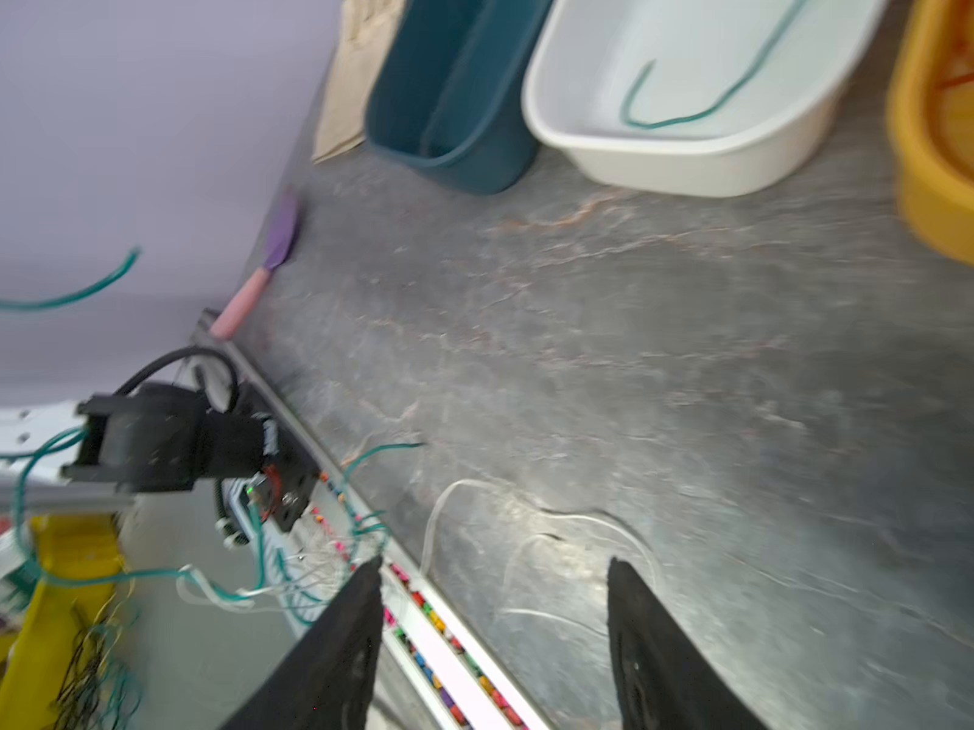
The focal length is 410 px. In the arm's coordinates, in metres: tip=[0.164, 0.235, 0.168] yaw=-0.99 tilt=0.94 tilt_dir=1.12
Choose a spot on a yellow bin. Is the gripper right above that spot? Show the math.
Yellow bin: at (959, 104)
Going straight down, the gripper lands at: (659, 525)
Gap right in the picture ≈ 0.150 m
Gap up in the picture ≈ 0.168 m
Picture right, in the arm's axes = (cos(yaw), sin(yaw)) = (cos(-0.99), sin(-0.99)) = (0.549, -0.836)
Picture up, in the arm's axes = (-sin(yaw), cos(yaw)) = (0.836, 0.549)
Move = gap right × picture right + gap up × picture up = 0.150 × (0.549, -0.836) + 0.168 × (0.836, 0.549) = (0.223, -0.033) m
Goal = tip + move = (0.164, 0.235) + (0.223, -0.033) = (0.387, 0.202) m
Length of the move = √(0.223² + (-0.033)²) = 0.225 m
Lined up (within 0.02 m)? 0.225 ≥ 0.02, so no
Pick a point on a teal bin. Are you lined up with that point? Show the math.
Teal bin: at (444, 117)
Going straight down, the gripper lands at: (659, 525)
Gap right in the picture ≈ -0.154 m
Gap up in the picture ≈ 0.333 m
Picture right, in the arm's axes = (cos(yaw), sin(yaw)) = (cos(-0.99), sin(-0.99)) = (0.549, -0.836)
Picture up, in the arm's axes = (-sin(yaw), cos(yaw)) = (0.836, 0.549)
Move = gap right × picture right + gap up × picture up = -0.154 × (0.549, -0.836) + 0.333 × (0.836, 0.549) = (0.194, 0.312) m
Goal = tip + move = (0.164, 0.235) + (0.194, 0.312) = (0.358, 0.547) m
Length of the move = √(0.194² + 0.312²) = 0.367 m
Lined up (within 0.02 m)? 0.367 ≥ 0.02, so no
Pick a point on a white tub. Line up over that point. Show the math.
White tub: at (724, 156)
Going straight down, the gripper lands at: (659, 525)
Gap right in the picture ≈ 0.060 m
Gap up in the picture ≈ 0.152 m
Picture right, in the arm's axes = (cos(yaw), sin(yaw)) = (cos(-0.99), sin(-0.99)) = (0.549, -0.836)
Picture up, in the arm's axes = (-sin(yaw), cos(yaw)) = (0.836, 0.549)
Move = gap right × picture right + gap up × picture up = 0.060 × (0.549, -0.836) + 0.152 × (0.836, 0.549) = (0.160, 0.033) m
Goal = tip + move = (0.164, 0.235) + (0.160, 0.033) = (0.324, 0.268) m
Length of the move = √(0.160² + 0.033²) = 0.163 m
Lined up before the move (within 0.02 m)? 0.163 ≥ 0.02, so no
